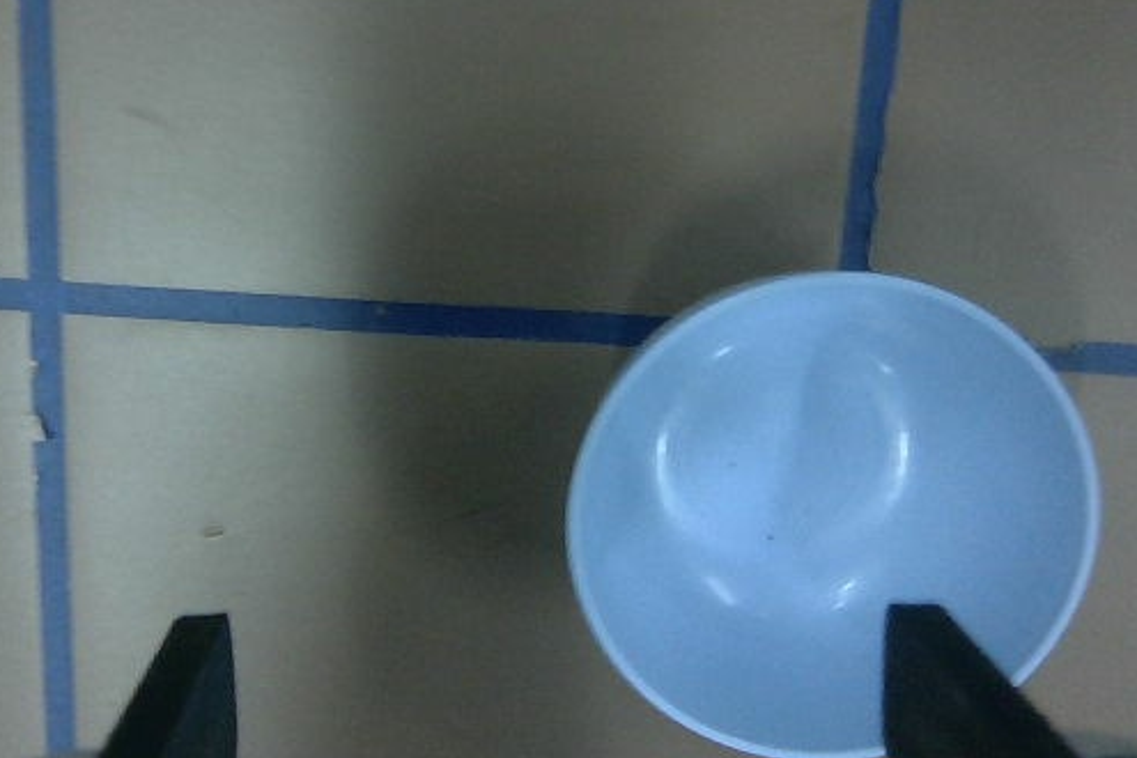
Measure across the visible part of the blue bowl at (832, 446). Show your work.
Real size ≈ 13.2 cm
Opposite edges: (593, 631), (1062, 389)
Apparent size = sqrt((1062 - 593)^2 + (631 - 389)^2) = 528 px
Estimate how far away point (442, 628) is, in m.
0.341
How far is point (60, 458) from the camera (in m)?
0.331
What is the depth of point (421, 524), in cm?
33.4
